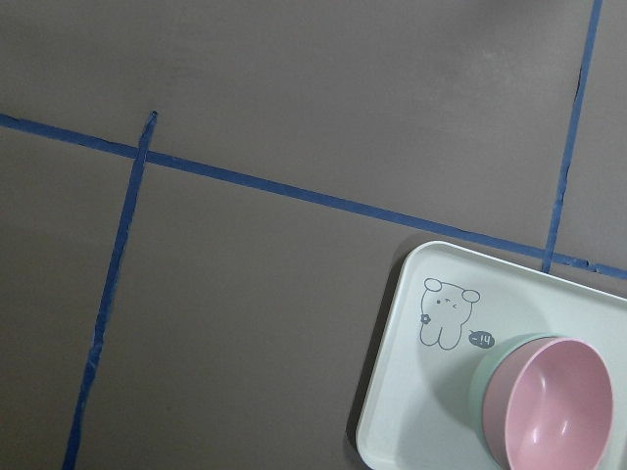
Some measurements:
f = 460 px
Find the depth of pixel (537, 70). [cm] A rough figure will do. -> 45
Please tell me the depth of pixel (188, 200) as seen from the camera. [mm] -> 395
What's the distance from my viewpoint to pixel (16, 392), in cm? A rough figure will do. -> 37
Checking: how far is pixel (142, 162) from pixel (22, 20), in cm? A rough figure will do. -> 15
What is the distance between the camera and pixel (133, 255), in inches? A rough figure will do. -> 15
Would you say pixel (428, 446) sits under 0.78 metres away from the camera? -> yes
